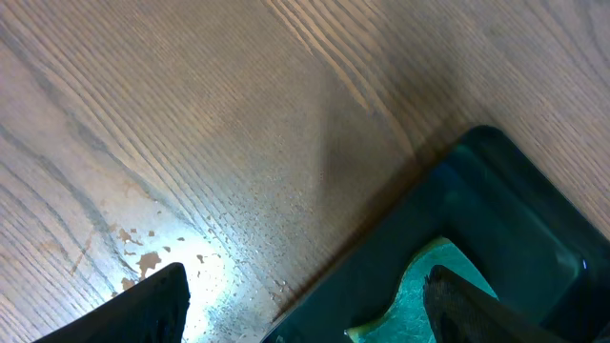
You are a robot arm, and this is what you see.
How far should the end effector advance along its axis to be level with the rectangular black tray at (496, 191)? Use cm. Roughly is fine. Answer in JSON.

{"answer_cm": 18}

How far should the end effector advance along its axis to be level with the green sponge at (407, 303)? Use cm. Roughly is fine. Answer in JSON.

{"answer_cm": 11}

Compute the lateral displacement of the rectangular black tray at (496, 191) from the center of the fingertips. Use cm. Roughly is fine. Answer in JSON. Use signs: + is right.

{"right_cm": 17}

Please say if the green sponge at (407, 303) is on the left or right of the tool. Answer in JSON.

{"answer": "right"}

